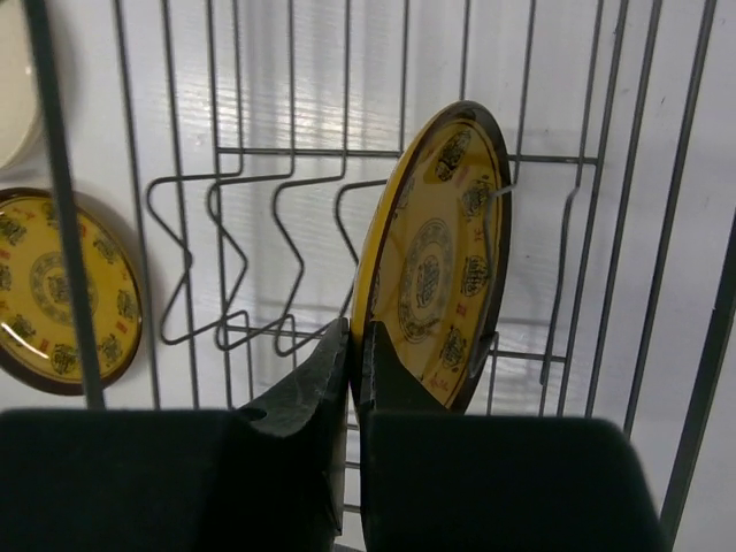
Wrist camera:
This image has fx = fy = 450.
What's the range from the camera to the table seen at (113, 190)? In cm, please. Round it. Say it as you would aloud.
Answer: Thirty centimetres
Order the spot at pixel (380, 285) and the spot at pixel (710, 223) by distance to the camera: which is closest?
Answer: The spot at pixel (380, 285)
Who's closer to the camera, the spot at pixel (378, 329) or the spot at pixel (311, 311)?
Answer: The spot at pixel (378, 329)
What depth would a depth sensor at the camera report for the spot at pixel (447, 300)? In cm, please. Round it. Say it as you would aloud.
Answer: Twenty-one centimetres
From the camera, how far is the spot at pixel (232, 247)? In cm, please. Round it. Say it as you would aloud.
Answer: Twenty-nine centimetres
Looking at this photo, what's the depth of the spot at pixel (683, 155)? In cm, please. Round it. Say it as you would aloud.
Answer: Twenty-four centimetres
